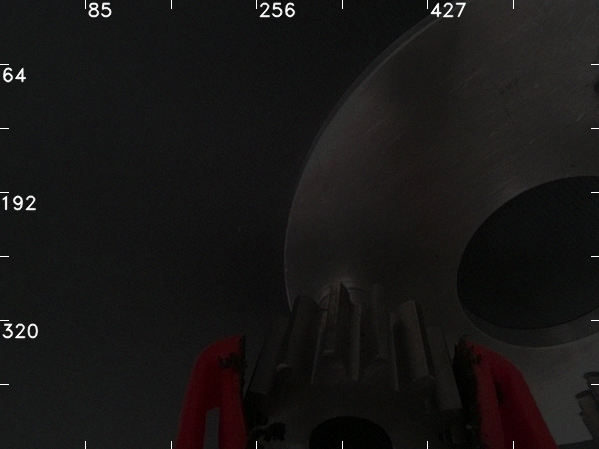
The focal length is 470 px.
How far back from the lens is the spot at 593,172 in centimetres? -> Close to 10.7 cm.
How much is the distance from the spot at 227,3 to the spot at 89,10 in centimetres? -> Close to 2.9 cm.
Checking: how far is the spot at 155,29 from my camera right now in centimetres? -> Close to 10.1 cm.
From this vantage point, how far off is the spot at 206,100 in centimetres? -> Around 10.8 cm.
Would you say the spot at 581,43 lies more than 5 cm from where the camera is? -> Yes.
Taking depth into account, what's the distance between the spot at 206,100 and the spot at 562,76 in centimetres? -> Looks like 7.6 cm.
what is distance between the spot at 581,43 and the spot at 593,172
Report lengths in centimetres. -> Somewhere around 3.0 cm.
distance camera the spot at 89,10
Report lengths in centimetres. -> 10.0 cm.
